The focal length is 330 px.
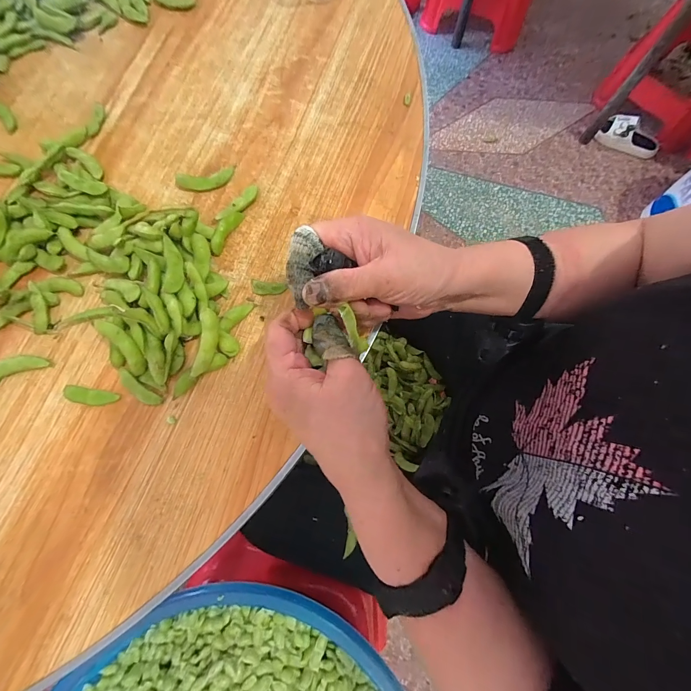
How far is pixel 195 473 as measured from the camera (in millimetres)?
257

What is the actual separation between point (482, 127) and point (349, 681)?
1514mm

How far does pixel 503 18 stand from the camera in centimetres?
121.6

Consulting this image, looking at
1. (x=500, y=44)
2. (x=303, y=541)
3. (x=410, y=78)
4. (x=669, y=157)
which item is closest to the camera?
(x=410, y=78)

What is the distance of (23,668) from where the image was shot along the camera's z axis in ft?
0.726

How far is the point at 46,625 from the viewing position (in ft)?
0.751

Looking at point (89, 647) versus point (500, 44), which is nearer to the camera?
point (89, 647)

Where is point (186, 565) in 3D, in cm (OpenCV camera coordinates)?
(-11.6, 16.1, 23.9)

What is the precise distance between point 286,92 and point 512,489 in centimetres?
43.6

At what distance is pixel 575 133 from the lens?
1188mm

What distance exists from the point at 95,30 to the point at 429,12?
1.390 metres

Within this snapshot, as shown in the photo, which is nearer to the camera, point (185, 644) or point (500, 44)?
point (185, 644)

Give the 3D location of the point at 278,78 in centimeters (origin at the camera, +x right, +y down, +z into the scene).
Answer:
(-7.2, -28.9, 35.4)

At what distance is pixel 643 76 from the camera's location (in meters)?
0.973

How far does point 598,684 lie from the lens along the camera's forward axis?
0.205 meters

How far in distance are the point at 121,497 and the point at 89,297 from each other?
0.571ft

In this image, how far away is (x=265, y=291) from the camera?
293mm

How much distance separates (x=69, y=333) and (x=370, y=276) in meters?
0.268

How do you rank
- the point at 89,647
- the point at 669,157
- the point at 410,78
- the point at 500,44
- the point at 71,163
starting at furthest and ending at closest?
the point at 500,44
the point at 669,157
the point at 410,78
the point at 71,163
the point at 89,647

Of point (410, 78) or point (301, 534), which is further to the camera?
point (301, 534)

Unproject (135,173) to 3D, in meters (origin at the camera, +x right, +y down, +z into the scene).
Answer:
(-0.208, -0.171, 0.325)

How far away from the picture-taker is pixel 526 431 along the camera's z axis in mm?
264

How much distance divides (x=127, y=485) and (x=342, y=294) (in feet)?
0.734
